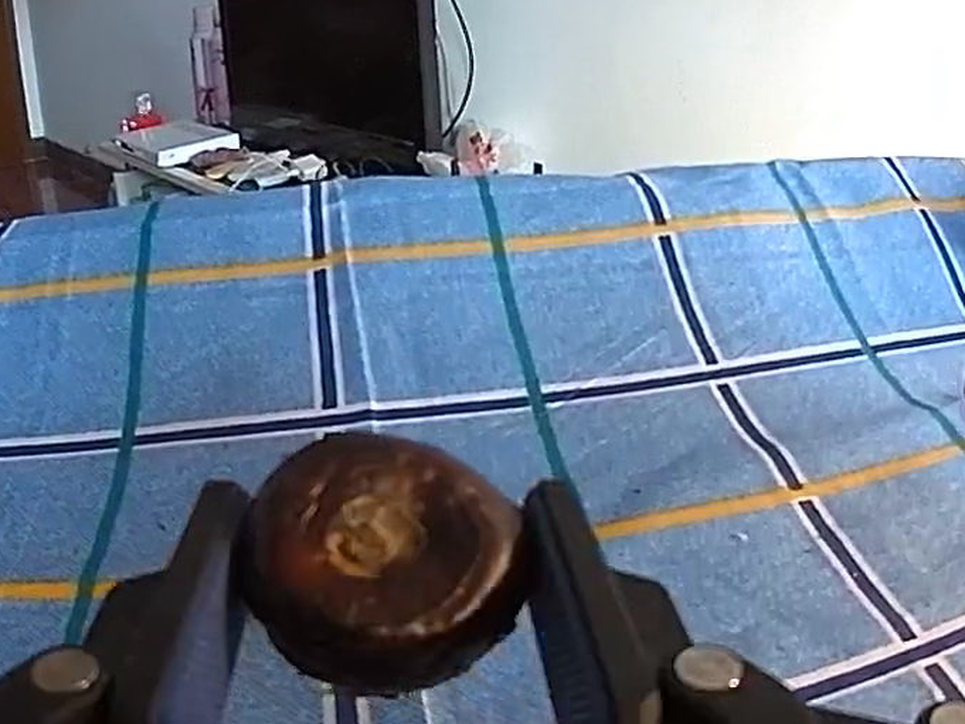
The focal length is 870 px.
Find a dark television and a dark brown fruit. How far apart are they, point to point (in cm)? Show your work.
Dark television: pixel (328, 17), depth: about 175.4 cm
Dark brown fruit: pixel (383, 567), depth: about 10.1 cm
Offset in the image plane: about 60.9 cm
Depth offset = 175.4 - 10.1 = 165.3 cm
Straight-line distance = sqrt(offset in the image plane^2 + depth offset^2) = sqrt(60.9^2 + 165.3^2) = 176.2 cm
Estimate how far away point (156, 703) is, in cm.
7.4
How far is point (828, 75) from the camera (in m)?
1.141
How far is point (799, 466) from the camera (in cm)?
27.4
